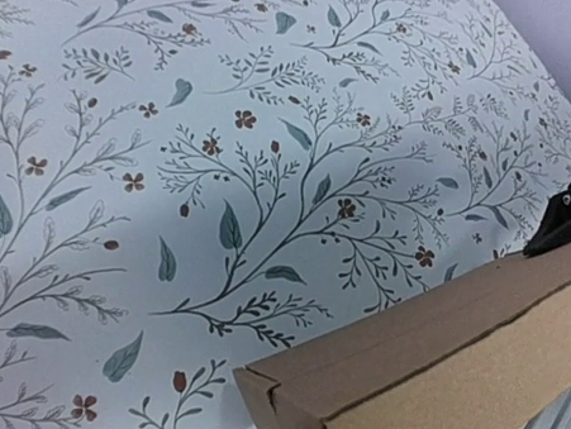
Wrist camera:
The camera sees the spot at pixel (403, 409) at a depth of 11.0 cm.
Comparing the spot at pixel (532, 114) with the spot at pixel (210, 251), the object at greater depth is the spot at pixel (532, 114).
The spot at pixel (215, 66) has a depth from the camera of 31.1 cm.
Seen from the camera, the spot at pixel (210, 263) lies at a depth of 25.2 cm.
The spot at pixel (518, 342) is at a depth of 12.7 cm.
The camera sees the spot at pixel (371, 252) at a depth of 29.9 cm.
